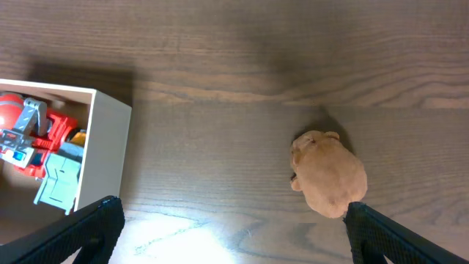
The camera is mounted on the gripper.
(1) So in this shot, is the box at <101, 114> right or left of the brown plush toy?
Solution: Left.
(2) To put the brown plush toy at the box at <101, 114>, which way in the frame must it move? Answer with up or down.
Solution: Up.
